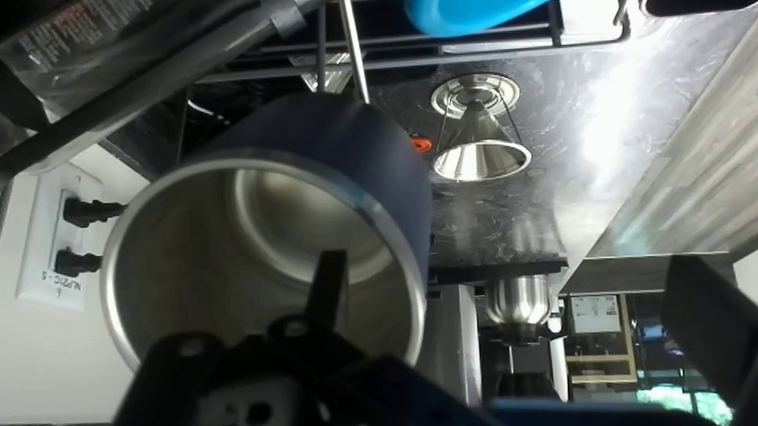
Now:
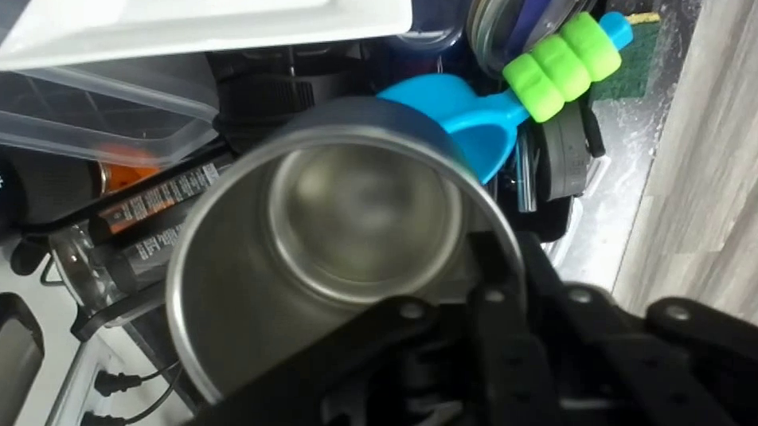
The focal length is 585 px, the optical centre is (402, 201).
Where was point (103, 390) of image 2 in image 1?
[78, 221]
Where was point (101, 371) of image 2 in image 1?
[70, 199]
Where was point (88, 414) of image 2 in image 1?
[63, 253]
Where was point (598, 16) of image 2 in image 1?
out of view
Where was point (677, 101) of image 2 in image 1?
out of view
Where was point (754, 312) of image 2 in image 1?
out of view
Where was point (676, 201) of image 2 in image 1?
out of view
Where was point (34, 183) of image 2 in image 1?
out of view
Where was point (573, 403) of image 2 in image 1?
on the gripper
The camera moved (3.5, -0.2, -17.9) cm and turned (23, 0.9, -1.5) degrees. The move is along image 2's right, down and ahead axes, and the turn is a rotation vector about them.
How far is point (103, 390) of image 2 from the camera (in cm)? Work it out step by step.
Same point in image 1: (78, 221)
Lens distortion: small
Without the rotation = (78, 221) rotated by (-23, -0.9, 1.5) degrees = (29, 465)
Shift in y = 465 - 390 = 75 px
Pixels from centre = 465 - 201 = 264 px
Depth = (focal length · move down - pixels from centre · move ahead) / shift = (585 · (-0.2) - 264 · (-17.9)) / 75 = (-117 - (-4725.6)) / 75 = 4608.6 / 75 = 61.4 cm
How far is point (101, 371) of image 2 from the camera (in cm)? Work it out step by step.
Same point in image 1: (70, 199)
Lens distortion: small
Without the rotation = (70, 199) rotated by (-23, -0.9, 1.5) degrees = (27, 438)
Shift in x = 27 - 101 = -74 px
Pixels from centre = 27 - 402 = -375 px
Depth = (focal length · move right - pixels from centre · move ahead) / shift = (585 · 3.5 - (-375) · (-17.9)) / (-74) = (2047.5 - 6712.5) / (-74) = -4665 / (-74) = 63.0 cm
